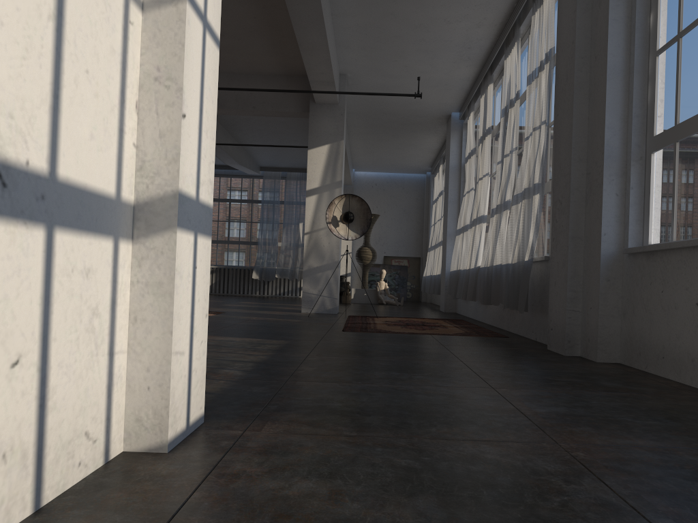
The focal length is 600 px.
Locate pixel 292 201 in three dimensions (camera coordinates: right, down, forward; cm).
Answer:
(-253, -227, 1861)

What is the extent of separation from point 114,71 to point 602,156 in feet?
12.7

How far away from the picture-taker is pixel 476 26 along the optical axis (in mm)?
7952

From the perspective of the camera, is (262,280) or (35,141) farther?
(262,280)

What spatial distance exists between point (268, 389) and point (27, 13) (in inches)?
79.7

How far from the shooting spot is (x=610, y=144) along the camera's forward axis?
459 centimetres

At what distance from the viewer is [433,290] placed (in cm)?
1415

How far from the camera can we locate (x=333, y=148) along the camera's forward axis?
32.7 feet

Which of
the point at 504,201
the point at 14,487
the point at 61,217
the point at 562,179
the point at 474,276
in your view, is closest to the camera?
the point at 14,487

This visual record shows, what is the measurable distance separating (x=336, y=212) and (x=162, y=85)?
25.3 ft

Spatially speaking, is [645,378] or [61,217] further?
[645,378]

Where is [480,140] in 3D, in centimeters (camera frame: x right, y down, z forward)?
(171, -218, 980)

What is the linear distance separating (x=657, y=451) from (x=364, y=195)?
17.2 metres

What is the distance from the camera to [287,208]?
1862 centimetres

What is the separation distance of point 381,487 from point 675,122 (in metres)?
3.57

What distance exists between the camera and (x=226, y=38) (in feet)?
28.4

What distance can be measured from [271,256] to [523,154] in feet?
40.8

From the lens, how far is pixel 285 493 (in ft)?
5.00

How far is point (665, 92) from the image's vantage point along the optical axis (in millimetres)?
4255

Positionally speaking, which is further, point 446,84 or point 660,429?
point 446,84

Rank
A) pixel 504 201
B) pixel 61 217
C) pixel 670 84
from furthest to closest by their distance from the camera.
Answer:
pixel 504 201 → pixel 670 84 → pixel 61 217

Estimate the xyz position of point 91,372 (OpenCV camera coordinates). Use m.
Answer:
(-0.75, 0.26, 1.60)

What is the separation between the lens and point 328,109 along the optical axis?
9.98m
